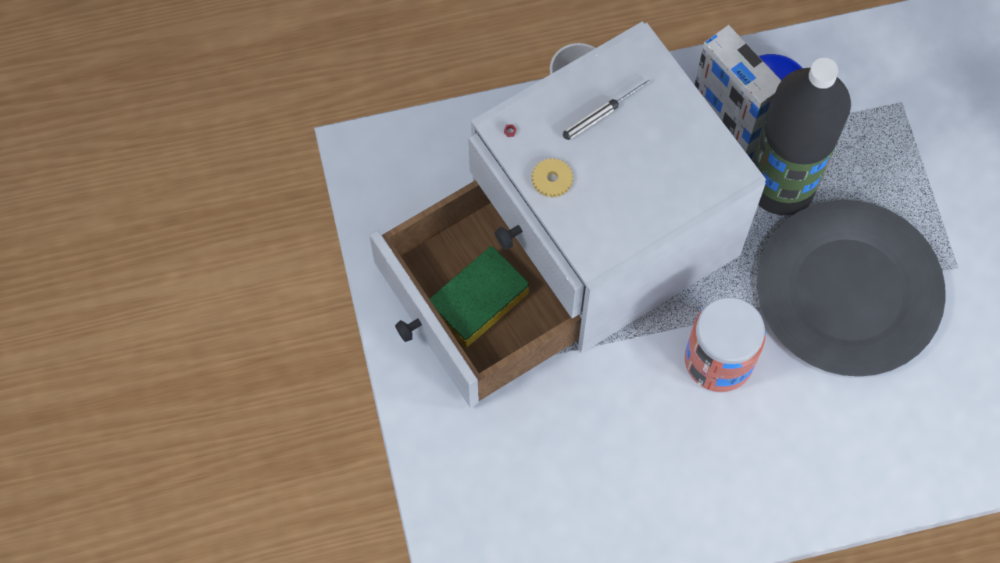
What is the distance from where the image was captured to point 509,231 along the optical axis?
6.567 ft

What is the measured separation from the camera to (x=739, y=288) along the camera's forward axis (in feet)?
7.078

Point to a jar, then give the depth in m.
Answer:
[725, 344], 2.006 m

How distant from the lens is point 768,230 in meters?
2.185

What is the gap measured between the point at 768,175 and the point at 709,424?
312mm

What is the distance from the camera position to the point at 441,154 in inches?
87.52

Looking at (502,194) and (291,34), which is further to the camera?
(291,34)

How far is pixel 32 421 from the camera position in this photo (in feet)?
9.505

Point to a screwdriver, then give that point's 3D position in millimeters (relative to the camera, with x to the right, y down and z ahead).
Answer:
(596,116), at (111, -189, 1981)

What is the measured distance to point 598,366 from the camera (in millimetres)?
2122

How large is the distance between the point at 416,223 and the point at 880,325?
1.919 feet

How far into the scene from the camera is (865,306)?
7.036 feet

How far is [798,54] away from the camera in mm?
2273

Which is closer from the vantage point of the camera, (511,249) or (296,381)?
(511,249)

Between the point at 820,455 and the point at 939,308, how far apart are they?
24.0 cm

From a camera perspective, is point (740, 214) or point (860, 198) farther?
point (860, 198)

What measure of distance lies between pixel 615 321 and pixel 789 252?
247 mm

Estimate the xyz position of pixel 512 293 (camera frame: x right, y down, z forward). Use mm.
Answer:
(15, 15, 2107)

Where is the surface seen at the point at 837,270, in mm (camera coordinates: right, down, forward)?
(421, -13, 2161)
